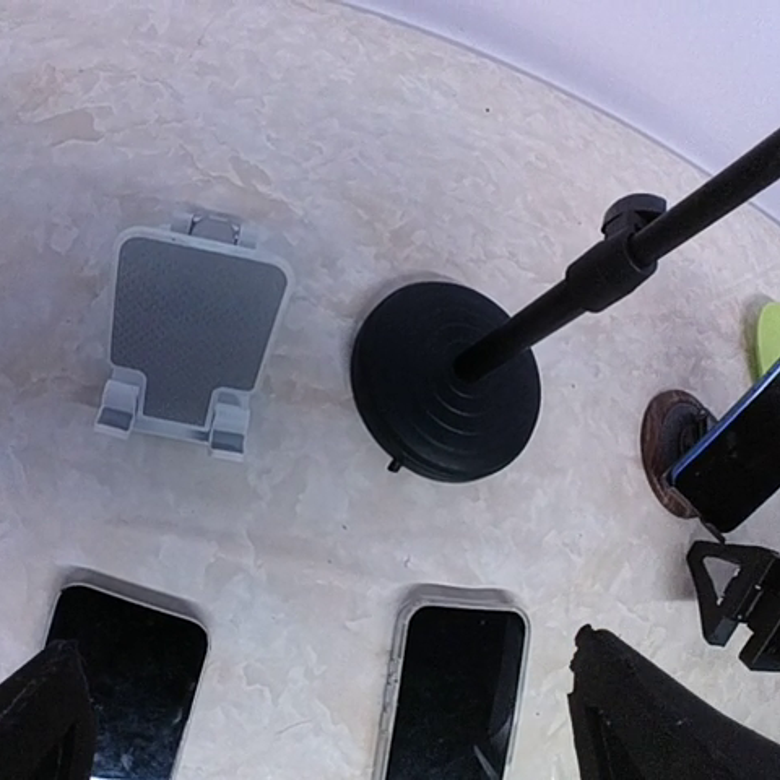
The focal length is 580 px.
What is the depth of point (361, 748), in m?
0.24
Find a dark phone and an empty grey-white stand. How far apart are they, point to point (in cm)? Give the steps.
Dark phone: pixel (761, 444), depth ≈ 27.0 cm
Empty grey-white stand: pixel (194, 333), depth ≈ 21.2 cm
Offset in the image plane ≈ 31.2 cm
Depth offset = 27.0 − 21.2 = 5.8 cm
Straight-line distance = √(offset in the image plane² + depth offset²) = √(31.2² + 5.8²) = 31.7 cm
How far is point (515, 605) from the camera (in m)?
0.29
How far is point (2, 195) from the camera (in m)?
0.27
